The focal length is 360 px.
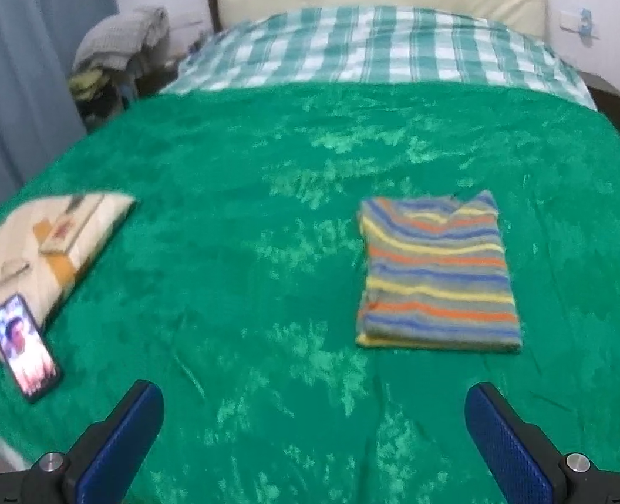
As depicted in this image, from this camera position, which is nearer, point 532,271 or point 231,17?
point 532,271

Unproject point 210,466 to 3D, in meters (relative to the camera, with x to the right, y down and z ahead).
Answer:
(-0.088, 0.185, 0.268)

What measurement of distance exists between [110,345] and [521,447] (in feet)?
1.411

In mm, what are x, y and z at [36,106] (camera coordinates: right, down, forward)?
(-1425, -797, 1393)

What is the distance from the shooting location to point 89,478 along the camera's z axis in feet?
0.186

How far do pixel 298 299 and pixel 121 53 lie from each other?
206.4cm

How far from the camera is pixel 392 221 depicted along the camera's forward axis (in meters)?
0.465

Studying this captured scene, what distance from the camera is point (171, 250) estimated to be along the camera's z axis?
1.634 ft

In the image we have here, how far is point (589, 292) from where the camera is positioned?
361mm

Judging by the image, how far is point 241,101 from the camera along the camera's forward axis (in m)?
1.004

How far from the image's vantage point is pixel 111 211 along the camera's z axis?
1.804 feet

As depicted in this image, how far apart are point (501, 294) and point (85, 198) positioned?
0.671m

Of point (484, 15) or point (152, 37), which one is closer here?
point (484, 15)

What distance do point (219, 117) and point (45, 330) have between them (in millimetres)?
706

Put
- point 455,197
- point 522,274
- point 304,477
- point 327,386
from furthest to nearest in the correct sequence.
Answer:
point 455,197, point 522,274, point 327,386, point 304,477

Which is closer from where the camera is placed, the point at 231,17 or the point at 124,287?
the point at 124,287

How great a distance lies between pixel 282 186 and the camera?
1.945ft

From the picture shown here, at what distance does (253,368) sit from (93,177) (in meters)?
0.688

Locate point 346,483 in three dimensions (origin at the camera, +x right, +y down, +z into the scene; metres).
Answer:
(0.030, 0.187, 0.252)

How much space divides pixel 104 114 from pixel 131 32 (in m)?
0.523

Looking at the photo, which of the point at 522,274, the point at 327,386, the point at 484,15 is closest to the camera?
the point at 327,386

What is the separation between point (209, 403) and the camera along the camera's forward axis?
315mm

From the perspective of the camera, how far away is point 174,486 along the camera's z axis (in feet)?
0.840
